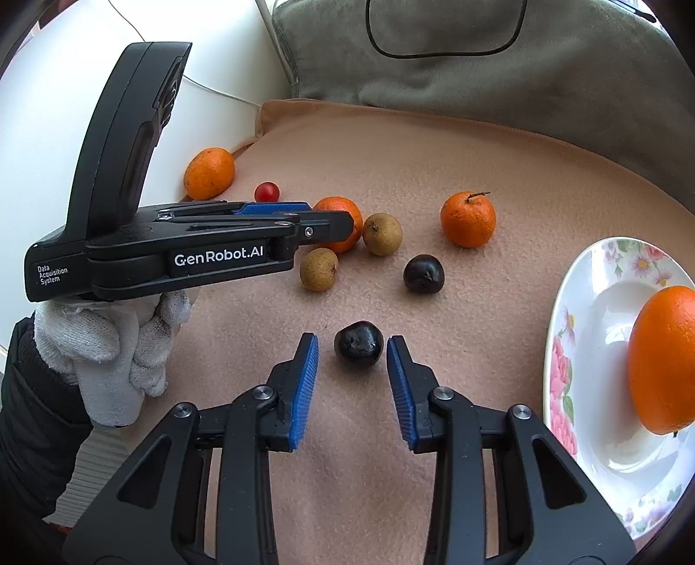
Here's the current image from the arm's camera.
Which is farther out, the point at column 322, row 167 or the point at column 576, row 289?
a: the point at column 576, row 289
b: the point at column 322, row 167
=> b
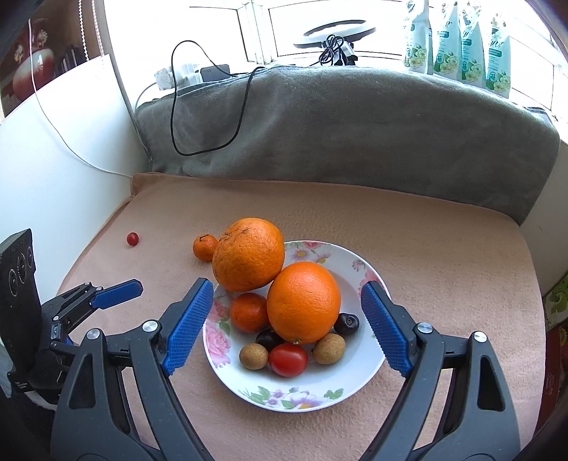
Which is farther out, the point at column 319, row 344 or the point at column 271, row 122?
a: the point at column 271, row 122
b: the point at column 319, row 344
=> a
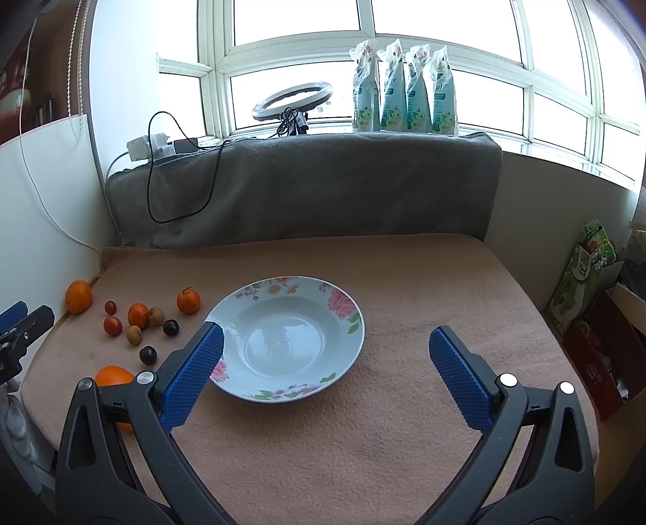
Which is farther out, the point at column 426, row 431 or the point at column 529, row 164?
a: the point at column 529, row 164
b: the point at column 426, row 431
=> a
